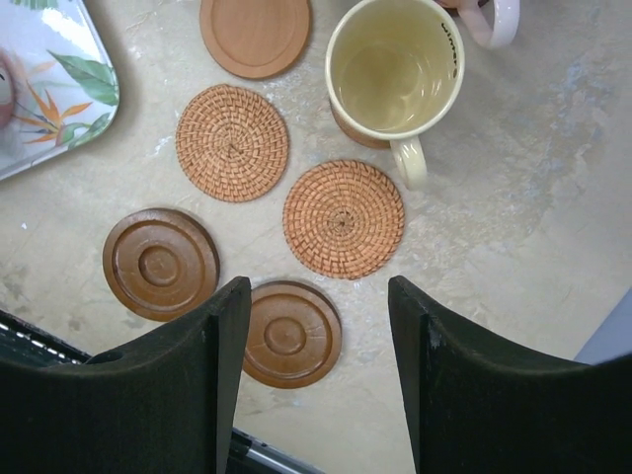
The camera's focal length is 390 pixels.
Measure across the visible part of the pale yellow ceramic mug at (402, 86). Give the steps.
True size ≈ 7.8 cm
Edges: (326, 59), (451, 105)
Size in pixels = √((451 - 326)² + (105 - 59)²) = 133 px
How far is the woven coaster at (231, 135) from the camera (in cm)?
33.2
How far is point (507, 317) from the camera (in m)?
0.36
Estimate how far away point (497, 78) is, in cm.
31.6
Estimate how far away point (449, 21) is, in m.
0.22
